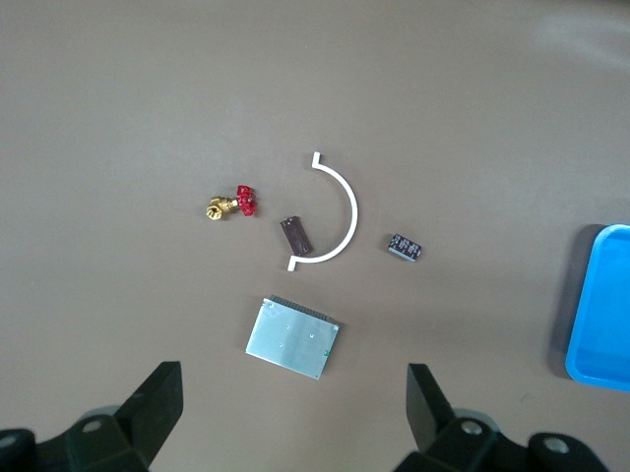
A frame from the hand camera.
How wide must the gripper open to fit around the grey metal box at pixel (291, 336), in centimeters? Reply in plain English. Measured across, the grey metal box at pixel (291, 336) comes to 12.8 centimeters.
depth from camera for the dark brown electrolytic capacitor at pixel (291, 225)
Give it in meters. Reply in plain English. Measured from the camera, the dark brown electrolytic capacitor at pixel (291, 225) is 0.630 meters away.
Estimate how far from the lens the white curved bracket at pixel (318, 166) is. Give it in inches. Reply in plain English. Seen from the camera, the white curved bracket at pixel (318, 166) lies at a depth of 24.1 inches.
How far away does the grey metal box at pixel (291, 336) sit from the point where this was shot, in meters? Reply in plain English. The camera is separated from the grey metal box at pixel (291, 336) by 0.623 meters.
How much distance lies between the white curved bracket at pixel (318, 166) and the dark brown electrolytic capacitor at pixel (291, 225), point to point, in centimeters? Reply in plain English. Measured point to point, the white curved bracket at pixel (318, 166) and the dark brown electrolytic capacitor at pixel (291, 225) are 10.5 centimeters apart.
